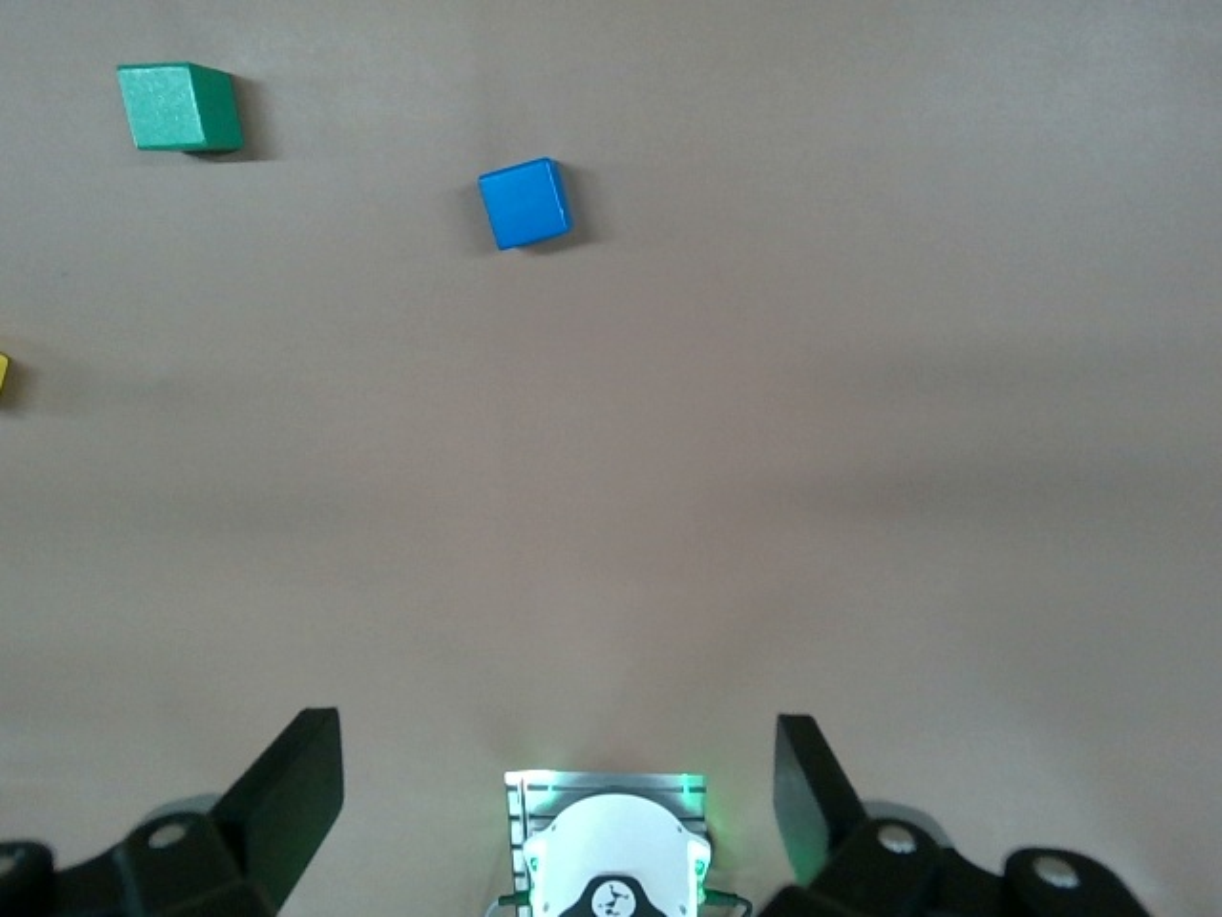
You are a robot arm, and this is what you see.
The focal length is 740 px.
Q: Width across the blue block at 524,195, please.
A: 5 centimetres
B: 3 centimetres
C: 8 centimetres
D: 13 centimetres
A: A
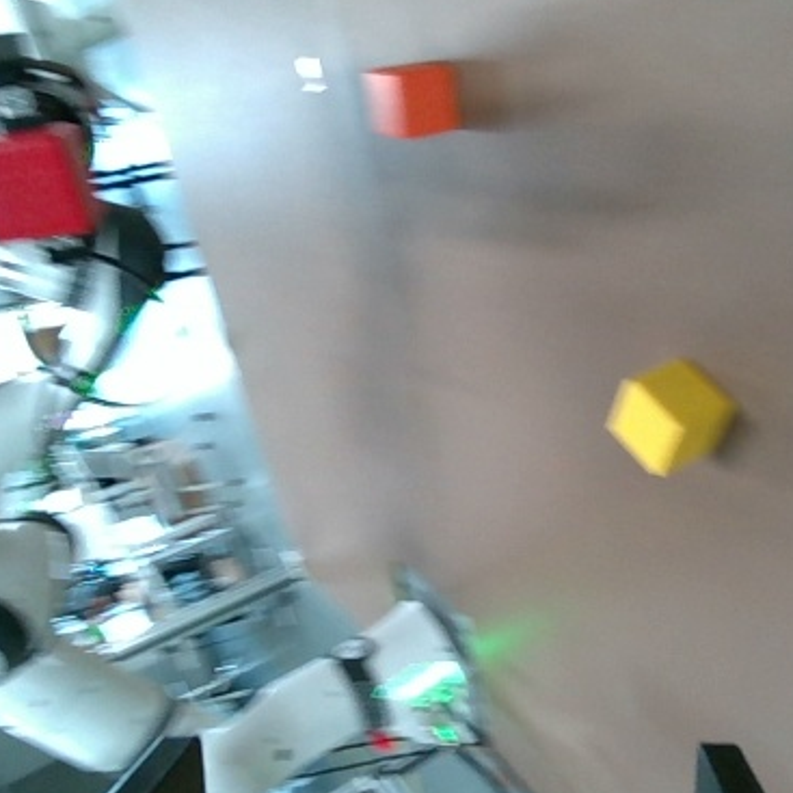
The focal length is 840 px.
Q: Width across the orange block at 411,98, please.
A: 13 centimetres
B: 7 centimetres
C: 4 centimetres
D: 24 centimetres
A: B
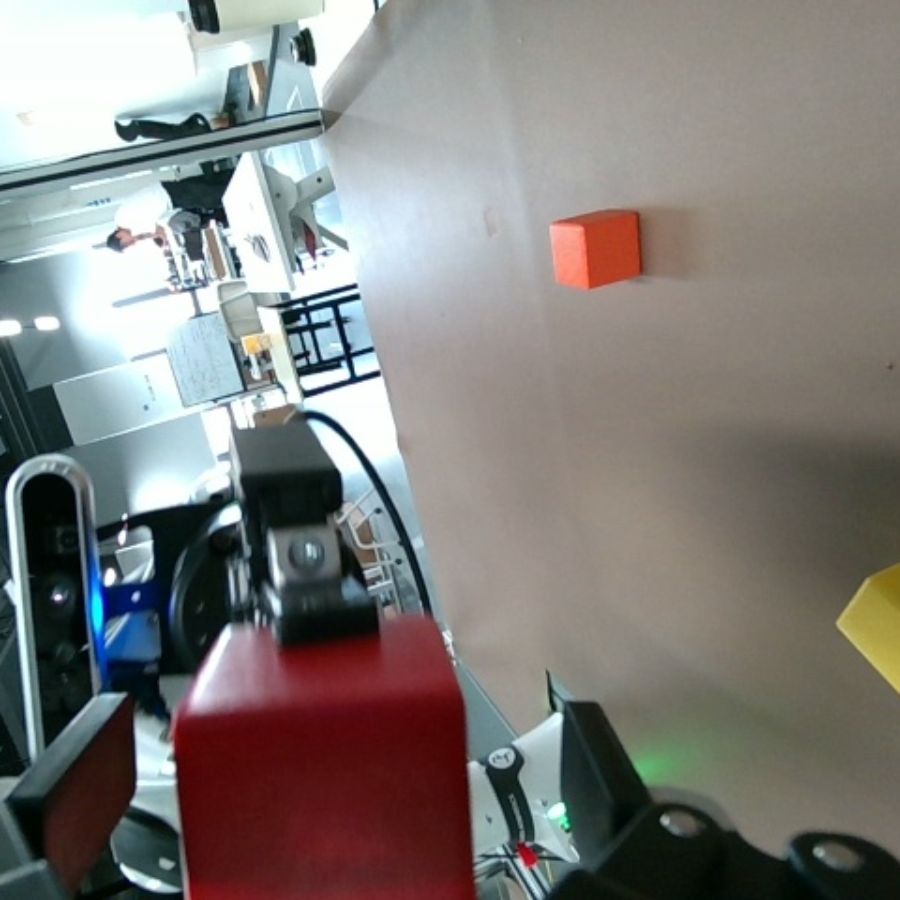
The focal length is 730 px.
Q: Width across the red block at 597,244, please.
A: 11 centimetres
B: 6 centimetres
C: 4 centimetres
A: B
